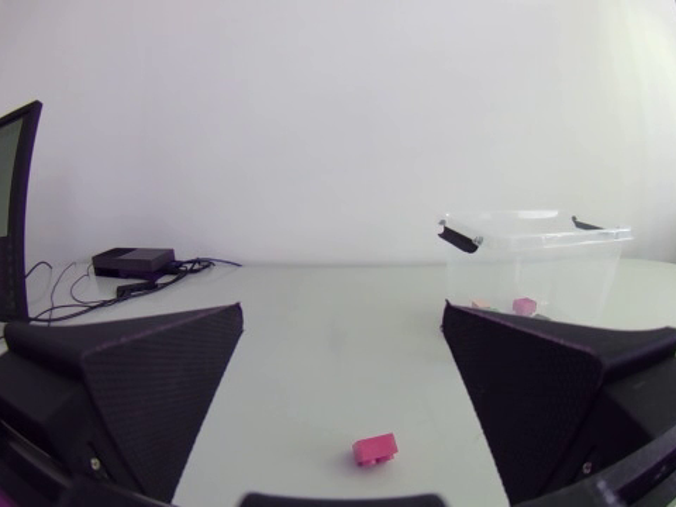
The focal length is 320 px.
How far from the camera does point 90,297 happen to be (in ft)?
1.902

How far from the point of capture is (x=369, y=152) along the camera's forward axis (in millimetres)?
742

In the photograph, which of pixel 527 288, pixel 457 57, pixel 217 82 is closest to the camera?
pixel 527 288

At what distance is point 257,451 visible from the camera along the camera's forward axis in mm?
259

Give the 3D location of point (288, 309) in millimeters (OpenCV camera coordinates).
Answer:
(-91, 103, 575)

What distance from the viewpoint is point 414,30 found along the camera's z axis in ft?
2.120

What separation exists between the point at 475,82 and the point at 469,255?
1.767 ft

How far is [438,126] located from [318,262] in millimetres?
461

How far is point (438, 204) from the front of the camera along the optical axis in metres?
0.765

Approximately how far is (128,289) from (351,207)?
575 mm

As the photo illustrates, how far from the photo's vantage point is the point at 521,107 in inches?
26.69

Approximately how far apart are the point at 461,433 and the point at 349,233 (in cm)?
58.7

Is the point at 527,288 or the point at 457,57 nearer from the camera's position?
the point at 527,288

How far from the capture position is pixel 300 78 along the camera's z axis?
0.701m

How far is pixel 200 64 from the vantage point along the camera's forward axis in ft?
2.296

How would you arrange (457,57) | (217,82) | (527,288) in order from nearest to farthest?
(527,288) → (457,57) → (217,82)

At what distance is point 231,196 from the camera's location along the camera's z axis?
2.603 ft

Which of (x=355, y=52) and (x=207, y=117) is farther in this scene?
(x=207, y=117)

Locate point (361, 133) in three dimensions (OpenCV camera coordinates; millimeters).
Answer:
(56, -290, 731)

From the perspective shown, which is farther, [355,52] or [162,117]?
[162,117]

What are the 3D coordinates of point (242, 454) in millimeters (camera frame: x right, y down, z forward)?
(-90, 194, 253)

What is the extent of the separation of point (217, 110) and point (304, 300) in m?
0.541

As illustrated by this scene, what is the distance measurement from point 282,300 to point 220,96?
0.550 meters
